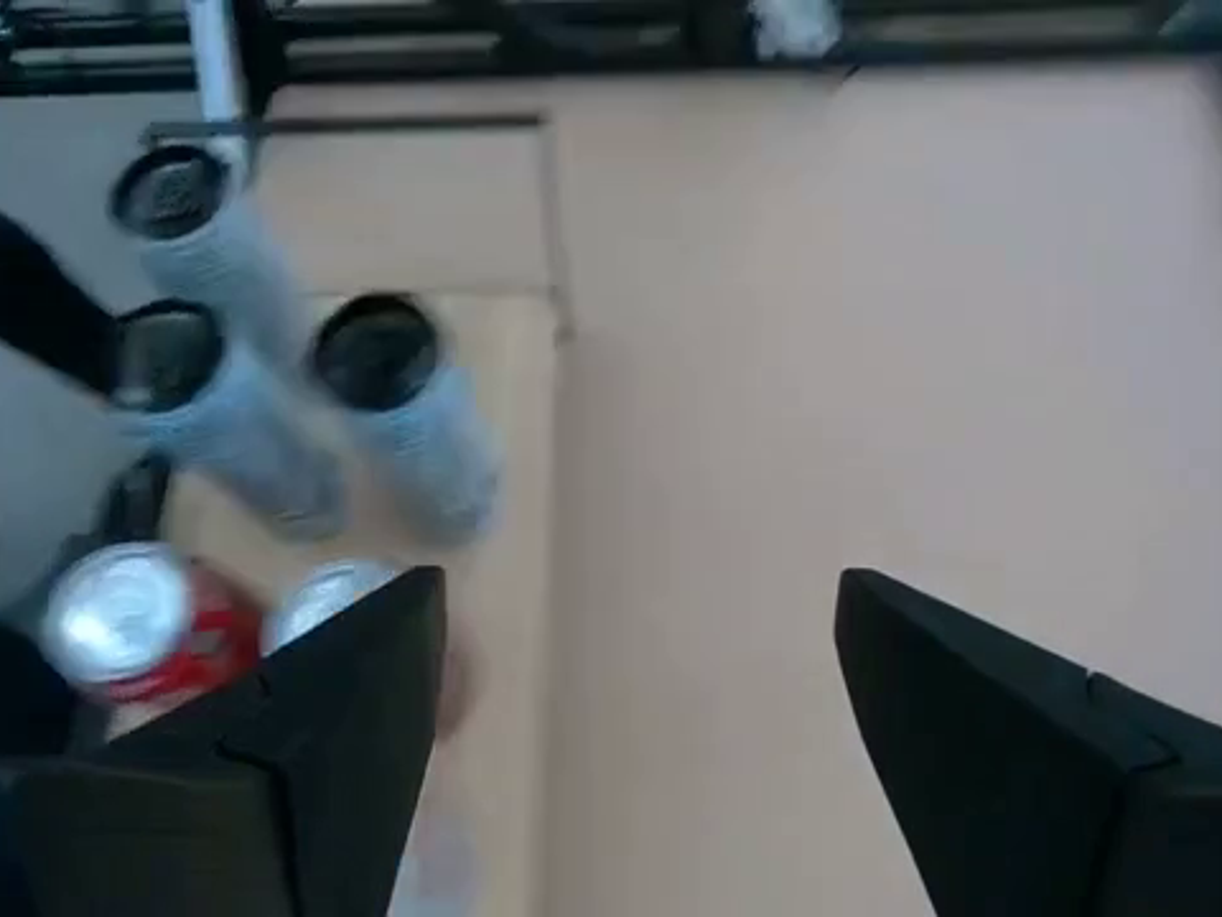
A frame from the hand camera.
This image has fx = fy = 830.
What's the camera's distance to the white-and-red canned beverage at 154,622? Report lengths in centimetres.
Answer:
28.2 cm
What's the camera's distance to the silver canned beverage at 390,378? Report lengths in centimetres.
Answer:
30.7 cm
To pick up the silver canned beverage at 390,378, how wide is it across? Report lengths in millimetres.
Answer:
49 mm
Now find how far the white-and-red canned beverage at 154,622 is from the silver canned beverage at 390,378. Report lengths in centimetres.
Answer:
11.7 cm
